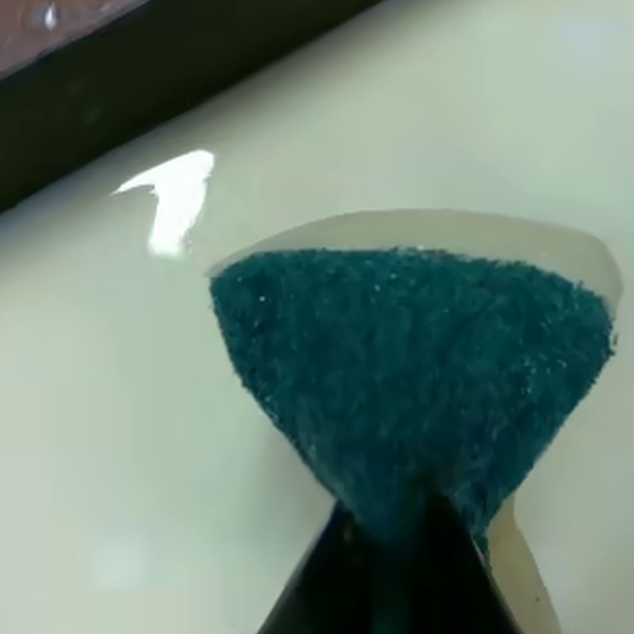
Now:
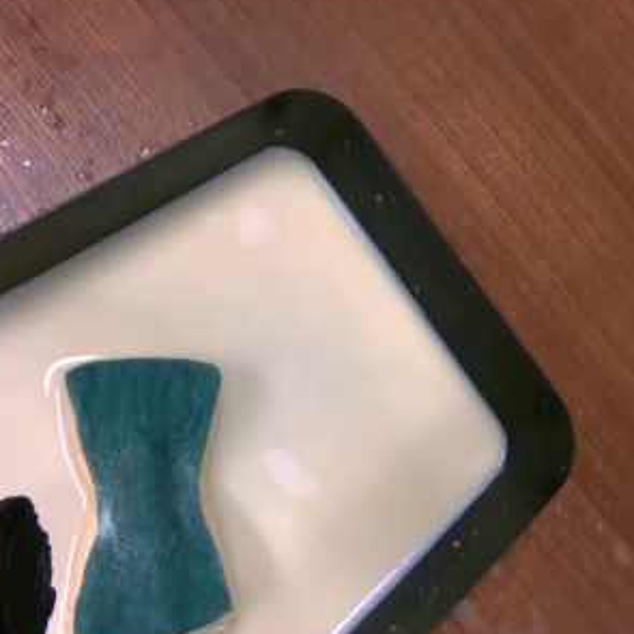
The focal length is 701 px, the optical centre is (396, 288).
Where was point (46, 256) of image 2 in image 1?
[223, 61]
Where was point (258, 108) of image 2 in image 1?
out of view
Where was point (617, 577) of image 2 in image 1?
out of view
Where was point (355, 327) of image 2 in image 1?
out of view
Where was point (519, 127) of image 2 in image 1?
out of view
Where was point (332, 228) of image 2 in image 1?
out of view
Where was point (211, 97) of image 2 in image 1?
out of view
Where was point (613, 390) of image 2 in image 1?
out of view
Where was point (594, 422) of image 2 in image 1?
out of view
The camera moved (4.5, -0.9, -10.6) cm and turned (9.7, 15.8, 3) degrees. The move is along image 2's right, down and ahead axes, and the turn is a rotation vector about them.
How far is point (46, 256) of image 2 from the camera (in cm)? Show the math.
In image 1: (223, 61)
Lens distortion: small
Without the rotation = (223, 61) rotated by (-9.7, -15.8, -3) degrees = (-1, 184)
Disparity in y = 184 - 256 = -72 px
Pixels from centre = 184 - 288 = -104 px
Depth = (focal length * move down - pixels from centre * move ahead) / disparity = (701 * (-0.9) - (-104) * (-10.6)) / (-72) = (-630.9 - 1102.4) / (-72) = -1733.3 / (-72) = 24.1 cm
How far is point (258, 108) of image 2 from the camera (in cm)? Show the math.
In image 1: out of view, so can't triangulate
Estimated depth ~ 26.3 cm
